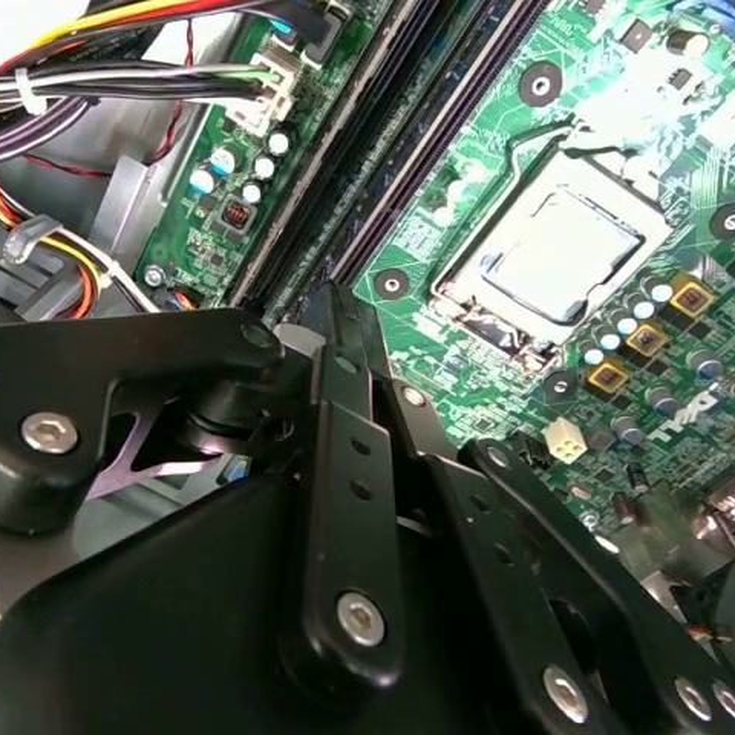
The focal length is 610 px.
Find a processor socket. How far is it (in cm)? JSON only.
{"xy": [570, 230], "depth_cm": 18.9}
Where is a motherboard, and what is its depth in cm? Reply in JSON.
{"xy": [574, 282], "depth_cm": 19.8}
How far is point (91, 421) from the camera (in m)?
0.077
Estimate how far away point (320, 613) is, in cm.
6.1
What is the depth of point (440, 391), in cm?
23.3
